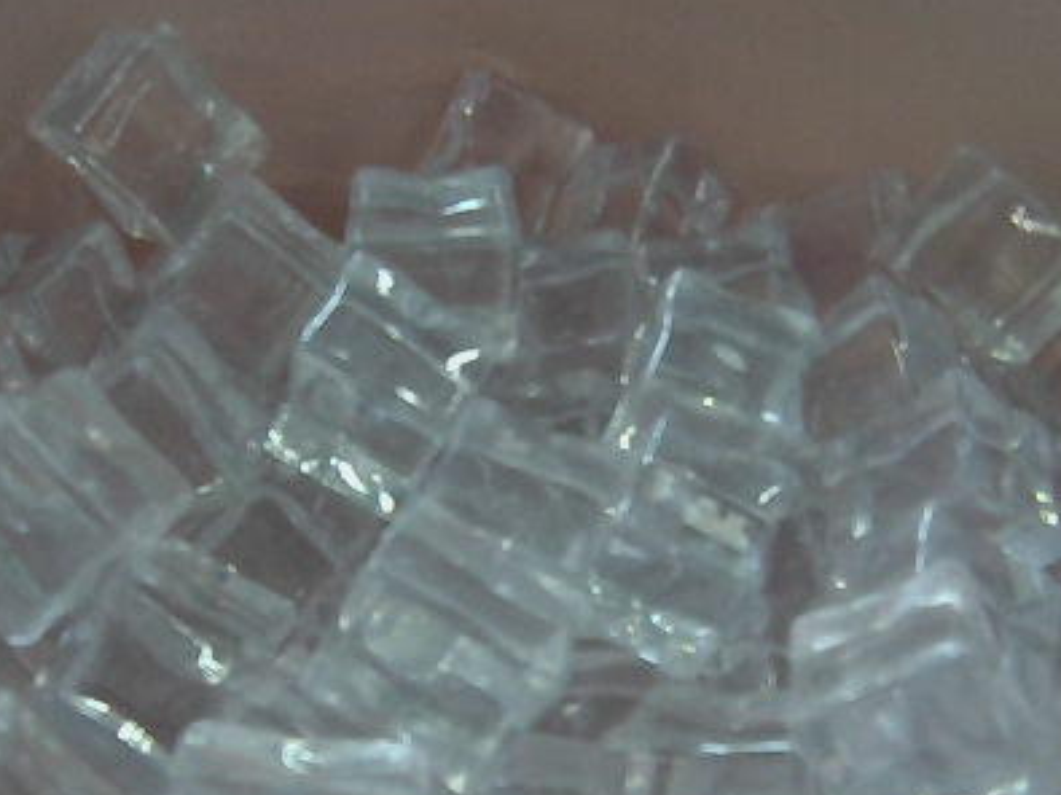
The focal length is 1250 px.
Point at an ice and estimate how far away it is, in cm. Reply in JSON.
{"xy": [132, 116], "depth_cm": 18.1}
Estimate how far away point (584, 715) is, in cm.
15.0
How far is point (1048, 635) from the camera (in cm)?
15.4
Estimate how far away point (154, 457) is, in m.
0.15
